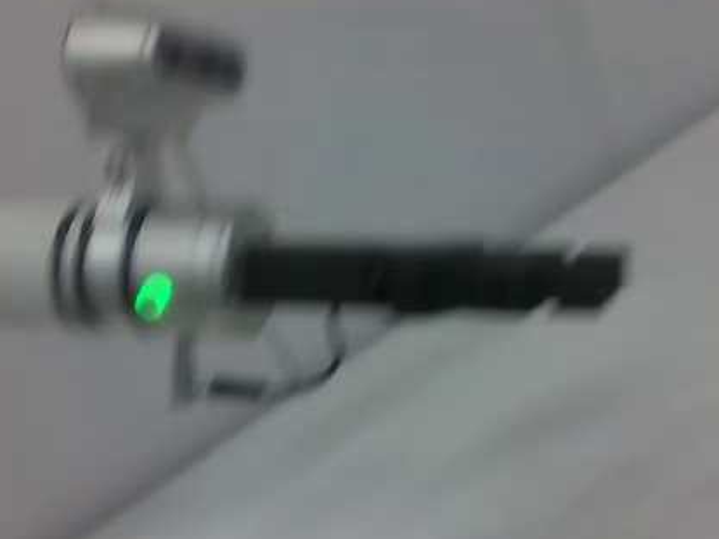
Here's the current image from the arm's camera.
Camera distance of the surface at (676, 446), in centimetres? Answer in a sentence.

The surface at (676, 446) sits 51.9 cm from the camera.

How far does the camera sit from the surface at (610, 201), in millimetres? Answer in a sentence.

In camera coordinates, the surface at (610, 201) has a depth of 998 mm.

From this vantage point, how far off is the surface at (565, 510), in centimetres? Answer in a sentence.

The depth of the surface at (565, 510) is 51.2 cm.

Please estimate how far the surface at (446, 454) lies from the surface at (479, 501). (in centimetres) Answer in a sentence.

Going straight from the surface at (446, 454) to the surface at (479, 501) covers 7.9 cm.

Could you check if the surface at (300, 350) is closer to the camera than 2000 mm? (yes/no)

yes

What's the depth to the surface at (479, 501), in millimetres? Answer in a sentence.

From where the picture was taken, the surface at (479, 501) is about 563 mm away.

